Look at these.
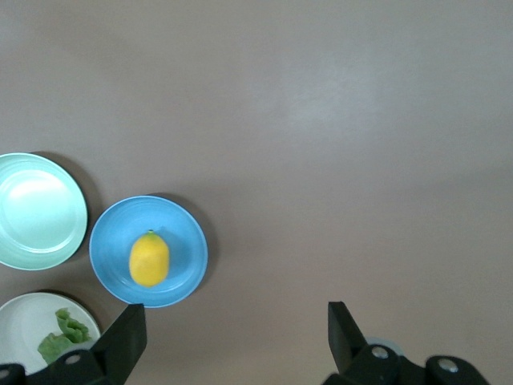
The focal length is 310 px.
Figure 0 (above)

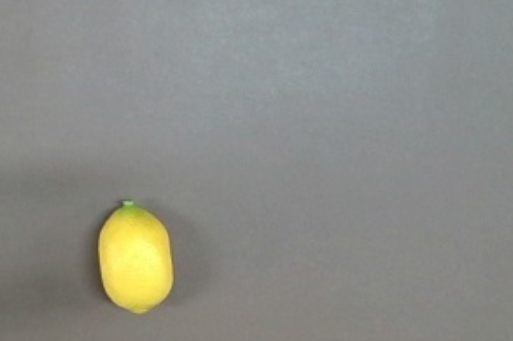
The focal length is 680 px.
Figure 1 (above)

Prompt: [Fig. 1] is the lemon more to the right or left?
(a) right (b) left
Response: (b)

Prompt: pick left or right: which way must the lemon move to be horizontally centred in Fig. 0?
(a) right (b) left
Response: (a)

